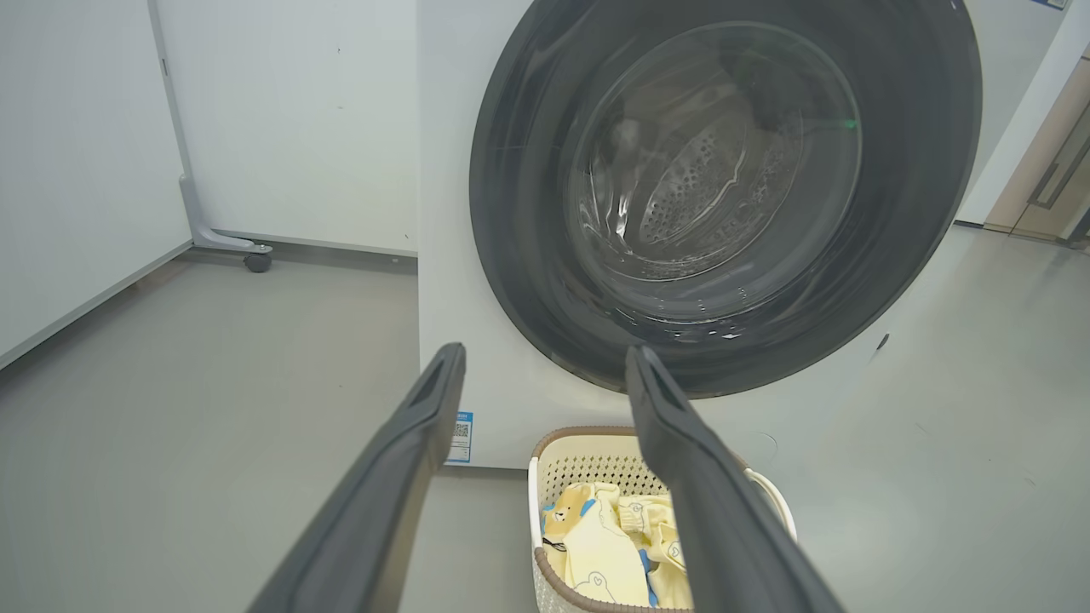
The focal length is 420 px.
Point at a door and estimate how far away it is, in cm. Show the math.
Pixel: (528, 280)
Endpoints: (470, 199), (960, 199)
Size in the image = 960 - 470 = 490 px
Real size ≈ 48.9 cm
Depth = focal length × real size / size in the image = 420 × 48.9 / 490 = 41.9 cm
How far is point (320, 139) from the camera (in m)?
0.970
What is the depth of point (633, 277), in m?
0.516
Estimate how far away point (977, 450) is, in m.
0.854
